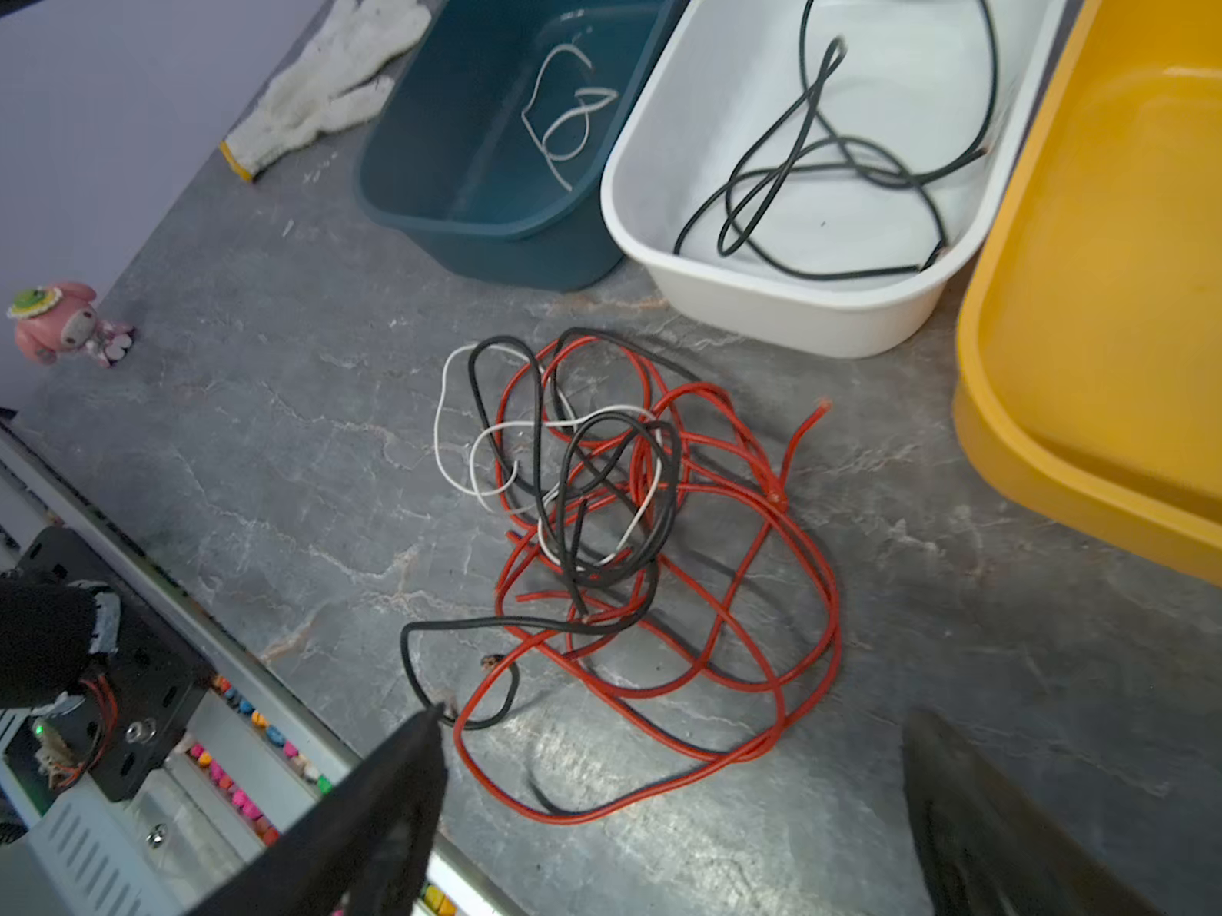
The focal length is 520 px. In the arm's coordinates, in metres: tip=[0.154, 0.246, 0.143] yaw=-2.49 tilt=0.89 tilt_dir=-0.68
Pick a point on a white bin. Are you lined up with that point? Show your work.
White bin: at (907, 87)
Where the gripper would land, going straight down: (759, 697)
Gap right in the picture ≈ 0.103 m
Gap up in the picture ≈ 0.288 m
Picture right, in the arm's axes = (cos(yaw), sin(yaw)) = (cos(-2.49), sin(-2.49)) = (-0.795, -0.606)
Picture up, in the arm's axes = (-sin(yaw), cos(yaw)) = (0.606, -0.795)
Move = gap right · picture right + gap up · picture up = 0.103 · (-0.795, -0.606) + 0.288 · (0.606, -0.795) = (0.093, -0.291) m
New position = tip + move = (0.154, 0.246) + (0.093, -0.291) = (0.247, -0.045) m
Distance to move = √(0.093² + (-0.291)²) = 0.305 m
Lined up (within 0.02 m)? 0.305 ≥ 0.02, so no
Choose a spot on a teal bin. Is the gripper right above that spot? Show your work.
Teal bin: at (456, 180)
Where the gripper would land, going straight down: (759, 697)
Gap right in the picture ≈ -0.180 m
Gap up in the picture ≈ 0.298 m
Picture right, in the arm's axes = (cos(yaw), sin(yaw)) = (cos(-2.49), sin(-2.49)) = (-0.795, -0.606)
Picture up, in the arm's axes = (-sin(yaw), cos(yaw)) = (0.606, -0.795)
Move = gap right · picture right + gap up · picture up = -0.180 · (-0.795, -0.606) + 0.298 · (0.606, -0.795) = (0.324, -0.128) m
New position = tip + move = (0.154, 0.246) + (0.324, -0.128) = (0.478, 0.118) m
Distance to move = √(0.324² + (-0.128)²) = 0.348 m
Lined up (within 0.02 m)? 0.348 ≥ 0.02, so no
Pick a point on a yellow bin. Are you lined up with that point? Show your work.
Yellow bin: at (1179, 337)
Where the gripper would land, going straight down: (759, 697)
Gap right in the picture ≈ 0.181 m
Gap up in the picture ≈ 0.126 m
Picture right, in the arm's axes = (cos(yaw), sin(yaw)) = (cos(-2.49), sin(-2.49)) = (-0.795, -0.606)
Picture up, in the arm's axes = (-sin(yaw), cos(yaw)) = (0.606, -0.795)
Move = gap right · picture right + gap up · picture up = 0.181 · (-0.795, -0.606) + 0.126 · (0.606, -0.795) = (-0.068, -0.210) m
New position = tip + move = (0.154, 0.246) + (-0.068, -0.210) = (0.086, 0.036) m
Distance to move = √((-0.068)² + (-0.210)²) = 0.221 m
Lined up (within 0.02 m)? 0.221 ≥ 0.02, so no
